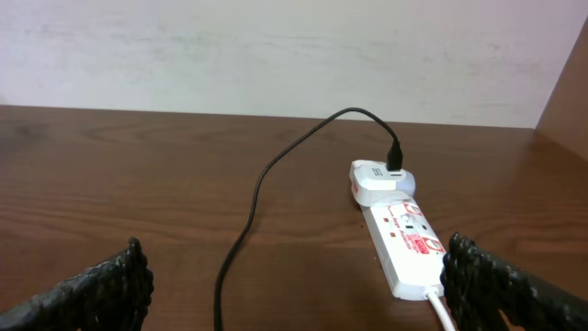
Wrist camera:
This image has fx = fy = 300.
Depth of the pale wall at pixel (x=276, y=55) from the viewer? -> 21.8 inches
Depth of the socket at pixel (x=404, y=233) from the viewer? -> 11.8 inches
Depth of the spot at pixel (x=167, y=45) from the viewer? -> 21.1 inches
